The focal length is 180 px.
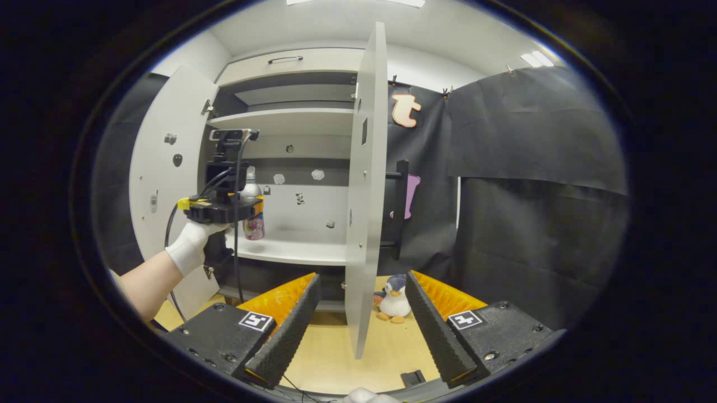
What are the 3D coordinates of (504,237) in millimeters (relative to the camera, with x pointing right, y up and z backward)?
(697, -169, -635)

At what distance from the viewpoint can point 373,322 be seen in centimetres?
57.1

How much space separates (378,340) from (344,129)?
875mm

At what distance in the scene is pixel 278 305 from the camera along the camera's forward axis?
0.088 metres

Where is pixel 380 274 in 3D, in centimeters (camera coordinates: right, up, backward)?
(14.2, -51.3, -109.6)

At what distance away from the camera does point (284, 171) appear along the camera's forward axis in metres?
0.677

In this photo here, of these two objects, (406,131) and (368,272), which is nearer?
(368,272)

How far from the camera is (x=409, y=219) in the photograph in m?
1.048

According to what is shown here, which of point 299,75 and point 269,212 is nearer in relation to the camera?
point 299,75

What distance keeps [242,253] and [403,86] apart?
131.3 cm

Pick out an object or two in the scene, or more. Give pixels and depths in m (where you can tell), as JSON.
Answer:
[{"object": "small grey-and-white plush penguin", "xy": [394, 305], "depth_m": 0.577}, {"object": "pale wooden tabletop", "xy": [330, 358]}]

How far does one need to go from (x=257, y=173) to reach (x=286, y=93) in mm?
392

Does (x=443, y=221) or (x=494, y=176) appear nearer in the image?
(x=494, y=176)

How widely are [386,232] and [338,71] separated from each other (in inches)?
36.82

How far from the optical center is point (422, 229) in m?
1.066

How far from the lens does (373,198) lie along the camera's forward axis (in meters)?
0.189

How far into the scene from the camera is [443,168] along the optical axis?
1.012m

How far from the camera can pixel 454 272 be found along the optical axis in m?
0.947
